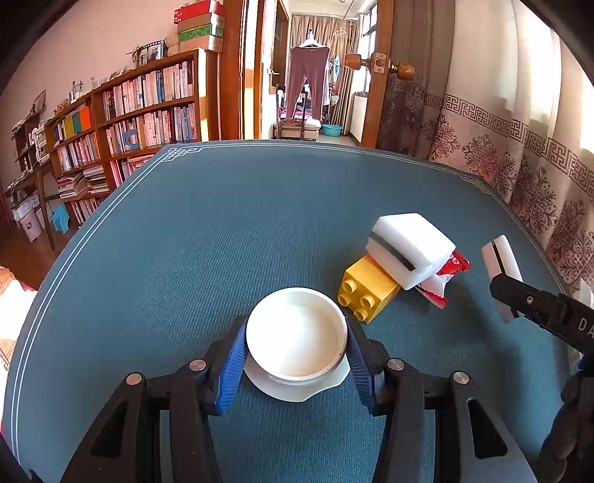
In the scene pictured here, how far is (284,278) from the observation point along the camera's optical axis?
0.181 meters

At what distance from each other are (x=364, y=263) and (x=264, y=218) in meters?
0.124

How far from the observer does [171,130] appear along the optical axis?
97.6 centimetres

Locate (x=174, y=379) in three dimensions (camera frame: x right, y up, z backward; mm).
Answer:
(-44, -41, -64)

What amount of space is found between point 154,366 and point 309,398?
0.338 feet

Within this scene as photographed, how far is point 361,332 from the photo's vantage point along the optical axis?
0.100 meters

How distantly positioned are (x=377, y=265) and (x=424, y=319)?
0.064 meters

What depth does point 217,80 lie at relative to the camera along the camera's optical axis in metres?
0.912

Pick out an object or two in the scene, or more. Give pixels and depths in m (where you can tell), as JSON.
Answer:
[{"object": "striped sponge", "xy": [410, 250], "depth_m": 0.125}, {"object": "green table cloth", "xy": [208, 230], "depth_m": 0.216}, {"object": "white round bowl", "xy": [297, 330], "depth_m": 0.110}, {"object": "bookshelf", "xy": [124, 118]}, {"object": "brick", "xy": [365, 289], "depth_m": 0.139}]

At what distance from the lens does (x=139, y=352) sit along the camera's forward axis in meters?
0.124

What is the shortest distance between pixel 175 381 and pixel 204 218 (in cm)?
19.8

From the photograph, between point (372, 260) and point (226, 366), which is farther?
point (372, 260)

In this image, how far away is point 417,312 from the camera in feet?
0.534

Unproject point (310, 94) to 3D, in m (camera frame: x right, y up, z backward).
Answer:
(0.131, 1.835, -2.021)

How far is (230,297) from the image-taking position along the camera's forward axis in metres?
0.165

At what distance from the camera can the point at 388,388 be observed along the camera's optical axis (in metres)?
0.068

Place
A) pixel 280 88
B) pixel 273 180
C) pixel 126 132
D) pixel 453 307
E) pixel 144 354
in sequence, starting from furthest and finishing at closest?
1. pixel 280 88
2. pixel 126 132
3. pixel 273 180
4. pixel 453 307
5. pixel 144 354

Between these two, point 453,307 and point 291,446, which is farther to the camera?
point 453,307
